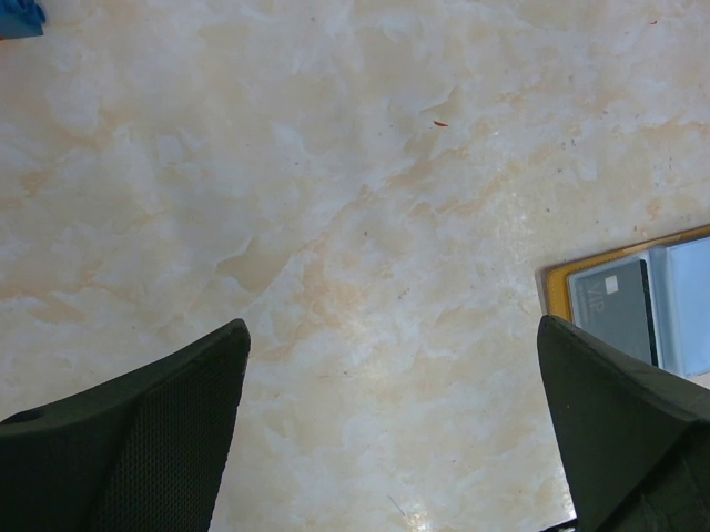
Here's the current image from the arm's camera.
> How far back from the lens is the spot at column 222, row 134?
0.277 metres
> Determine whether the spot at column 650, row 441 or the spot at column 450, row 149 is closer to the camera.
the spot at column 650, row 441
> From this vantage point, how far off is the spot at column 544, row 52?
0.281 metres
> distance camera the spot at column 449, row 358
0.309 metres
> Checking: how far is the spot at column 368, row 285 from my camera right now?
0.297 metres
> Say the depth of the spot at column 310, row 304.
0.296 metres
